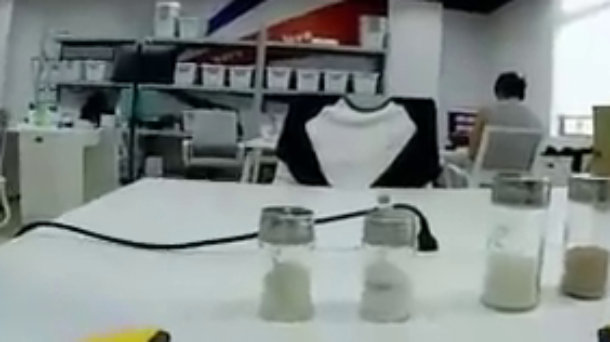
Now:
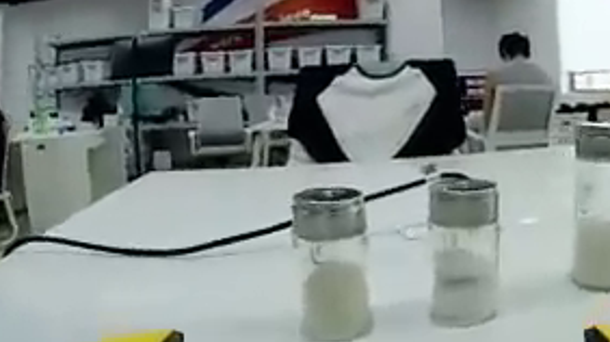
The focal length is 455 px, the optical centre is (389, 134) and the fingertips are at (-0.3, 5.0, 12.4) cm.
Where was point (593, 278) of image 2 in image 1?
[497, 298]
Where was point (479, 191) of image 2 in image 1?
[401, 220]
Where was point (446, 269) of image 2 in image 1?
[373, 278]
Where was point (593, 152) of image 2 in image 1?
[506, 199]
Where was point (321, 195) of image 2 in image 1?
[283, 211]
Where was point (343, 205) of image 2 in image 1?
[298, 220]
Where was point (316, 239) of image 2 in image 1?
[277, 243]
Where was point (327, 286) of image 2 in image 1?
[281, 281]
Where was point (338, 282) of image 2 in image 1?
[289, 279]
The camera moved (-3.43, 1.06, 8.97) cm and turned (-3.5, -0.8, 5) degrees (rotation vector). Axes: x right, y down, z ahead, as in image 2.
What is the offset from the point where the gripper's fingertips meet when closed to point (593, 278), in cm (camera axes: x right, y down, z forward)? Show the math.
Match in image 1: (497, 298)
Lens distortion: too large to triangulate
Estimated depth: about 29.9 cm
Right of the camera: about 15.1 cm
Down from the camera: about 10.6 cm
From the fingertips = (right, down, depth) - fingertips = (15.1, 10.6, 29.9) - (-0.3, 5.0, 12.4) = (15.4, 5.6, 17.5) cm
Between the fingers? no
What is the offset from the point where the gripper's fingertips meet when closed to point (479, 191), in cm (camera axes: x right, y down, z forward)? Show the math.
Match in image 1: (401, 220)
Lens distortion: small
Without the rotation = (401, 220) rotated by (3.5, 0.8, -5) degrees = (413, 190)
Shift in x = 413 - 479 = -66 px
Pixels from centre = 413 - 389 = 24 px
Depth = (focal length * move right - pixels from centre * move ahead) / shift = (455 * (-3.43) - 24 * 8.97) / (-66) = (-1560.65 - 215.28) / (-66) = -1775.93 / (-66) = 26.9 cm
Right of the camera = (x - centre x) * depth / focal length = (479 - 389) * 26.9 / 455 = 5.3 cm
Down from the camera = (y - centre y) * depth / focal length = (191 - 134) * 26.9 / 455 = 3.4 cm
From the fingertips = (right, down, depth) - fingertips = (5.3, 3.4, 26.9) - (-0.3, 5.0, 12.4) = (5.6, -1.6, 14.5) cm
Between the fingers? no
